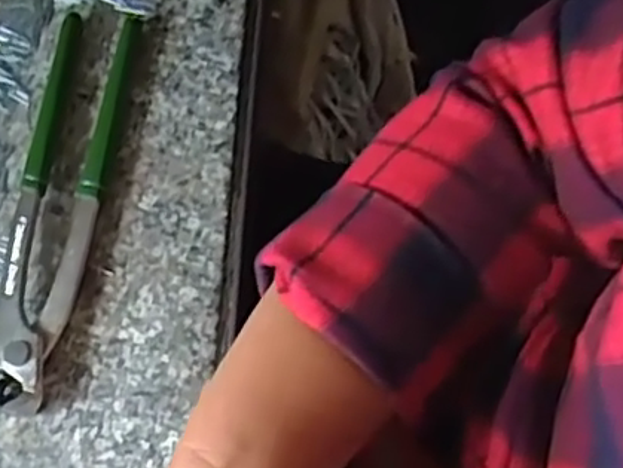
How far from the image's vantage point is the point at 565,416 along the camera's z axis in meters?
0.321

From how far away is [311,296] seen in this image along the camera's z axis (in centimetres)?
29.7

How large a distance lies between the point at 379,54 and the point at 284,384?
29.75 inches

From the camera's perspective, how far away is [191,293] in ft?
1.248

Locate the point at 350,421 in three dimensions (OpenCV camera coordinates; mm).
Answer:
(13, 66, 300)

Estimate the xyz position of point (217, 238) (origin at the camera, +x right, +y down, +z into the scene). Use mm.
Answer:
(-44, 2, 391)

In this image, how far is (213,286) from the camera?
382 millimetres

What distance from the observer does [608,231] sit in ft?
1.103

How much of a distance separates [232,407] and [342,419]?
4.1cm

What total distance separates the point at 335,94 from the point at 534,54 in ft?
2.140

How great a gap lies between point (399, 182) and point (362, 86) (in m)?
0.681

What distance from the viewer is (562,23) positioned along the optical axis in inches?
13.06

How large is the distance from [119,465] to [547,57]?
0.765ft

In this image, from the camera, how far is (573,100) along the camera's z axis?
1.031 ft

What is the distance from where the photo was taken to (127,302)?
14.95 inches

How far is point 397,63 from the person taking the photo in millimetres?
1010

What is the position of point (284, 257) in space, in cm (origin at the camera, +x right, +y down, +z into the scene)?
(-1.0, 0.9, 30.6)

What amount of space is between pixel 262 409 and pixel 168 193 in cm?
15.2
